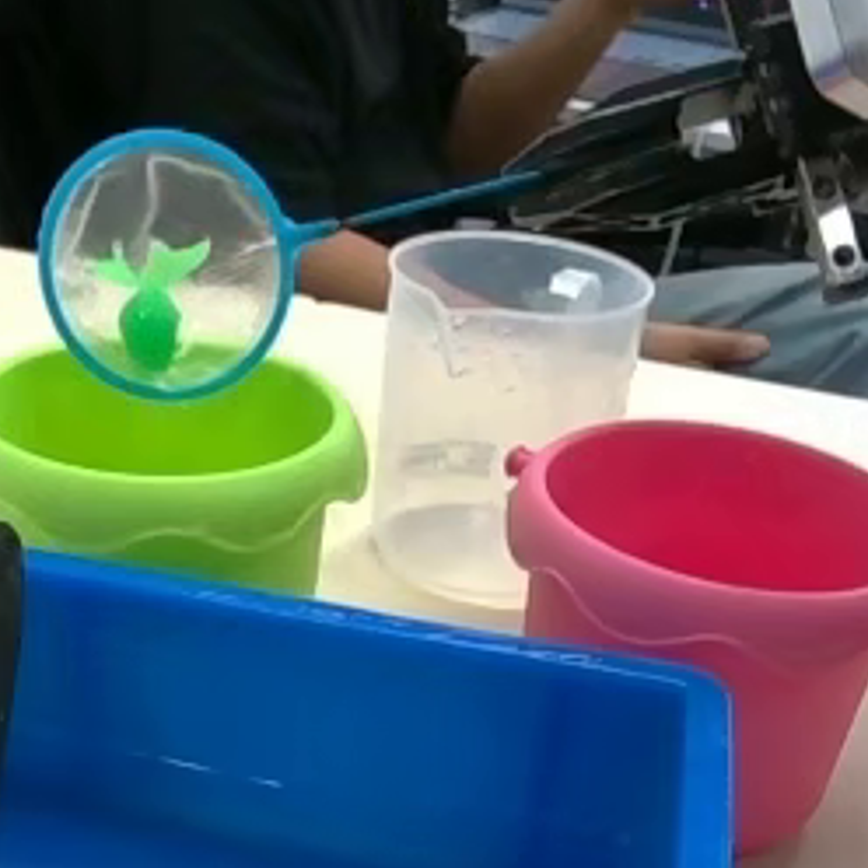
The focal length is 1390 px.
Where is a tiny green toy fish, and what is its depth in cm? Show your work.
Pixel: (152, 320)
Edge pixels: (152, 243), (152, 372)
Size in the image = 372 - 243 = 129 px
Physical size ≈ 3.6 cm
Depth = focal length · physical size / size in the image = 1390 · 3.6 / 129 = 38.8 cm
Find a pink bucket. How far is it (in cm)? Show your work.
Pixel: (729, 551)
Edge pixels: (585, 432), (858, 709)
Size in the image = √((858 - 585)² + (709 - 432)²) = 389 px
Physical size ≈ 10.5 cm
Depth = focal length · physical size / size in the image = 1390 · 10.5 / 389 = 37.5 cm
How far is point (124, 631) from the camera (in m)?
0.331
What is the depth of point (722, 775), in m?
0.284
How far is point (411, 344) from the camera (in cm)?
46.0
